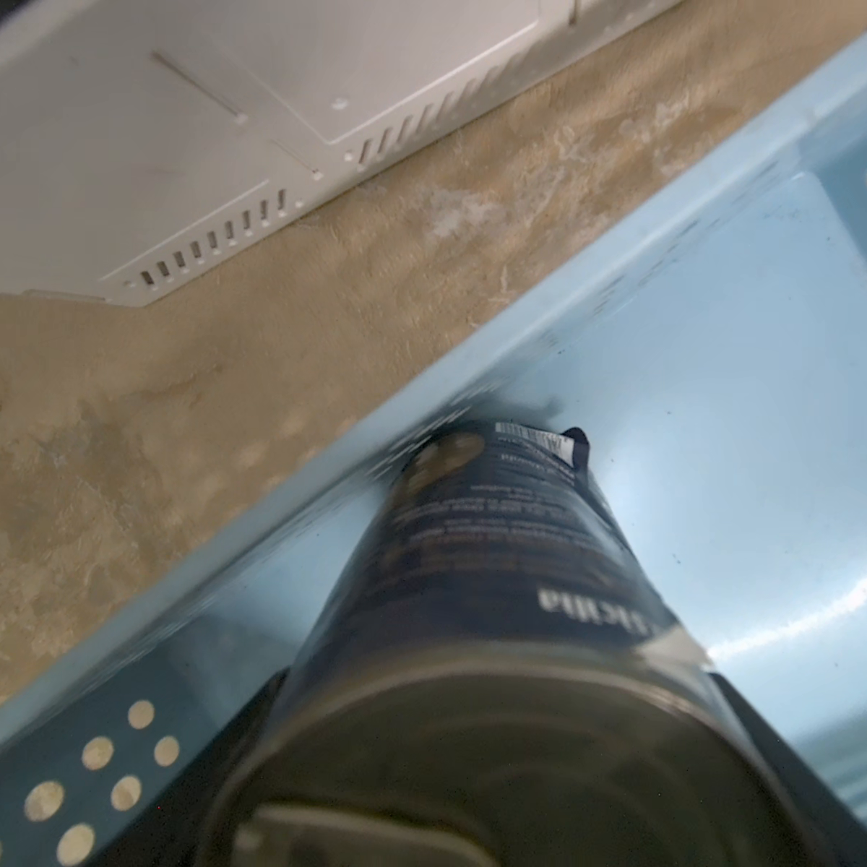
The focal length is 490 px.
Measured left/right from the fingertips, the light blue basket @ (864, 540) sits 4in right.
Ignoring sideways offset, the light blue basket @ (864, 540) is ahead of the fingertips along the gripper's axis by 2in.
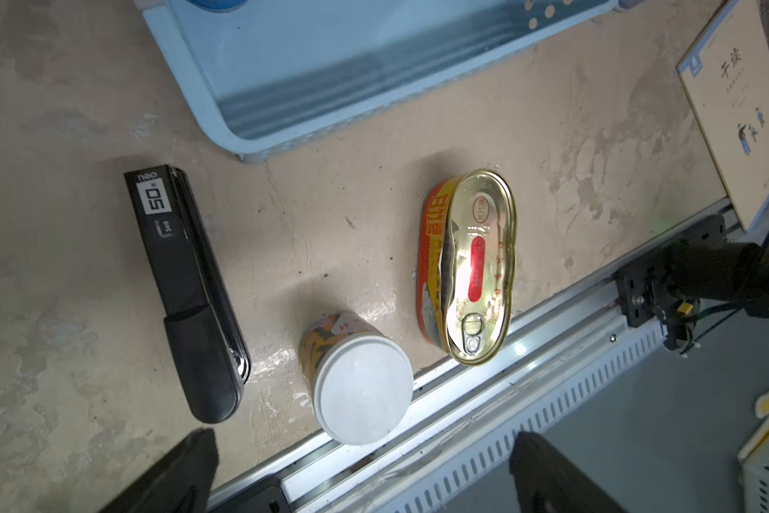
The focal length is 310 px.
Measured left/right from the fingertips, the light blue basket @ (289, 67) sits 2in left.
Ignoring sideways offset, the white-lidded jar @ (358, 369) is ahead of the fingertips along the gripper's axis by 3in.
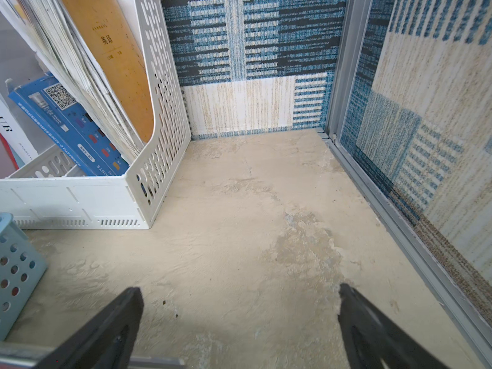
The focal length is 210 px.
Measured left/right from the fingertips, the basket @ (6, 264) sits 10in left.
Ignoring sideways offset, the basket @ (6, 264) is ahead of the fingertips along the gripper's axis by 4in.
